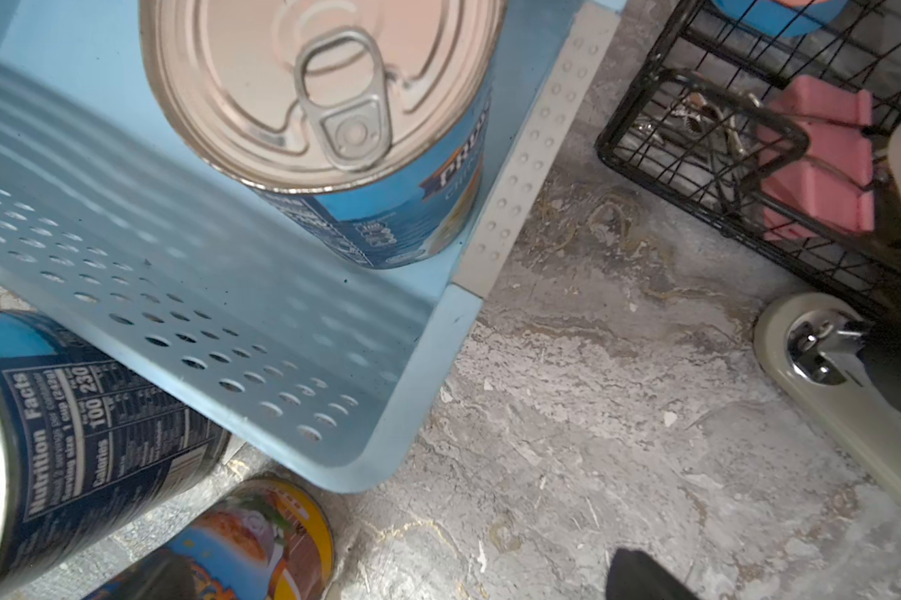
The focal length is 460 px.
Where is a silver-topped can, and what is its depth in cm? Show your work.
Pixel: (319, 26)
Edge pixels: (153, 90), (489, 90)
Size in the image = 489 - 153 = 336 px
Actual size ≈ 7.9 cm
Distance from the camera = focal length · actual size / size in the image = 460 · 7.9 / 336 = 10.8 cm
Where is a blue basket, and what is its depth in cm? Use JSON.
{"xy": [10, 143], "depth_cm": 24.2}
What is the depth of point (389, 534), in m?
0.212
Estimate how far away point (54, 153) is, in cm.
24.1
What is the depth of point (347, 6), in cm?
10.7
